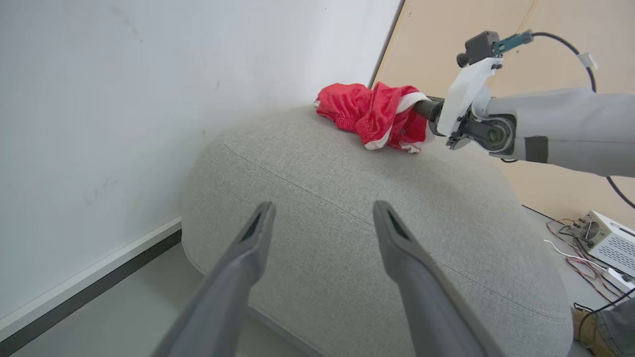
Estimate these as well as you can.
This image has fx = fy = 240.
Operator: How far off is pixel (66, 253) from whoever took this picture? Tell me briefly.
Robot: 0.339m from the camera.
Operator: Pixel (294, 298) — depth? Answer in a sentence.
Robot: That's 0.327m.
Operator: Where along the depth axis is pixel (104, 134), counting from the camera? Answer in a sentence.
Robot: It's about 0.320m away.
Operator: does pixel (340, 247) sit closer to the lens than pixel (138, 238) does
Robot: Yep.
Operator: What's the camera depth reading for pixel (331, 271)? Tell me briefly.
Robot: Somewhere near 0.288m.
